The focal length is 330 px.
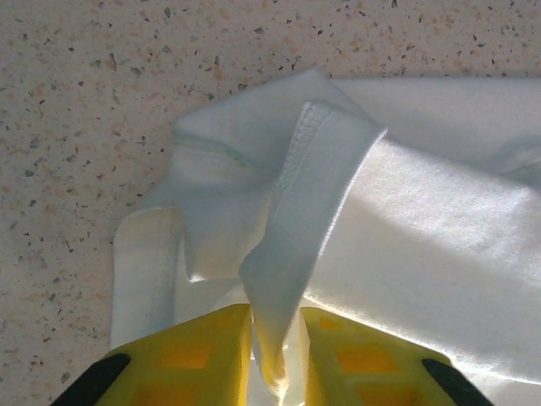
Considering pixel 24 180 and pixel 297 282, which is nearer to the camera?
pixel 297 282

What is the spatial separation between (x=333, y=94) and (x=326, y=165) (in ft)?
0.197

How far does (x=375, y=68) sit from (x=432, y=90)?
0.028 meters

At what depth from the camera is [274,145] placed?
0.128 m

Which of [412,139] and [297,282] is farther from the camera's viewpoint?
[412,139]

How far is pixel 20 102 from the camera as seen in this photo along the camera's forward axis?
12.2cm

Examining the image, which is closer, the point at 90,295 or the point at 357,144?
the point at 357,144

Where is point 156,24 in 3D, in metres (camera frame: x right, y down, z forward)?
(-0.044, -0.069, 0.126)

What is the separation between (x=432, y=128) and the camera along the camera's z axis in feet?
0.472

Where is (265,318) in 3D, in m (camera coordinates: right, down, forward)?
(-0.001, 0.033, 0.093)

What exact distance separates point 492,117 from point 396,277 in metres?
0.085

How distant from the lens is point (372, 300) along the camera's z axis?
135 millimetres

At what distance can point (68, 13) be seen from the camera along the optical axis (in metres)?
0.122

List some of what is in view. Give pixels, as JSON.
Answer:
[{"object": "t-shirt", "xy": [338, 211]}]

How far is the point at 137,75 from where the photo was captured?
12.7 centimetres

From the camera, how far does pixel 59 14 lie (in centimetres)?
12.1

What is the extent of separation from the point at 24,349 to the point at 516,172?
8.67 inches

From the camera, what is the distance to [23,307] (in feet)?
0.414
